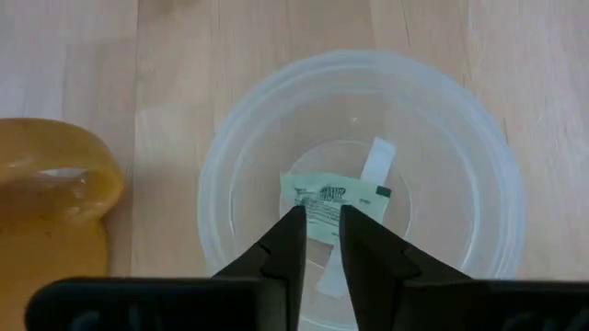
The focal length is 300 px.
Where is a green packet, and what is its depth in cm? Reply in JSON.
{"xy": [317, 191], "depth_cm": 14.9}
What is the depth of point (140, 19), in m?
0.190
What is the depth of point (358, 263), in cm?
8.5
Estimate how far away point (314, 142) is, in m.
0.141
